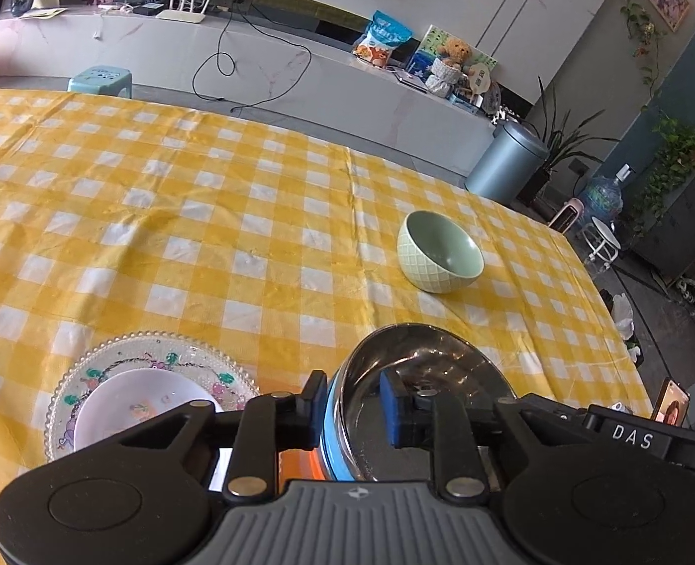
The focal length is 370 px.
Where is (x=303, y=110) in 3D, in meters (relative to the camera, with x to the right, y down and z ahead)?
(-0.185, -0.709, 1.411)

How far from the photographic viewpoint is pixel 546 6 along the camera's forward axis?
4.062 ft

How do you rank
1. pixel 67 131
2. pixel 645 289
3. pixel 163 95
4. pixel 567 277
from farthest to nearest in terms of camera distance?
pixel 645 289, pixel 163 95, pixel 567 277, pixel 67 131

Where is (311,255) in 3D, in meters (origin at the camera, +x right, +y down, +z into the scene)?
(-0.035, -0.026, 0.357)

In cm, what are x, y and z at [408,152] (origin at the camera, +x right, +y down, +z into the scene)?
(27.4, -59.6, 161.0)

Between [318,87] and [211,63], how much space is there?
0.446 meters

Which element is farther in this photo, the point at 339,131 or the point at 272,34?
the point at 339,131

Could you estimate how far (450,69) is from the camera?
1409 millimetres

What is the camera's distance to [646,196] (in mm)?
1978

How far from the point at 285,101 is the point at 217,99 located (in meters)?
0.280

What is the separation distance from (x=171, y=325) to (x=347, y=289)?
0.162m

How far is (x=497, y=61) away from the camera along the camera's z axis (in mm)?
1493

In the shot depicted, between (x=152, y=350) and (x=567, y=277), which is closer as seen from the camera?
(x=152, y=350)

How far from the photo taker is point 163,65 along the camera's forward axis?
1.159 m

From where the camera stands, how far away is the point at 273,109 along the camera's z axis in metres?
1.397

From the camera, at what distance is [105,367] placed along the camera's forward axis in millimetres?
196

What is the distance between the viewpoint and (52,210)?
261mm

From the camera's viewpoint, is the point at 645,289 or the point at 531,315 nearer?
the point at 531,315

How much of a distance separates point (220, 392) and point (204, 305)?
3.13 inches

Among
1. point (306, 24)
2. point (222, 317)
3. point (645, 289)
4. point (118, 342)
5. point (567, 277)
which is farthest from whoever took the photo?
point (645, 289)

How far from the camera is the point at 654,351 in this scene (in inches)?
62.04

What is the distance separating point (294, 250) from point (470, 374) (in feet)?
0.702

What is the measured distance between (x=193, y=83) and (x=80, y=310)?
1374mm
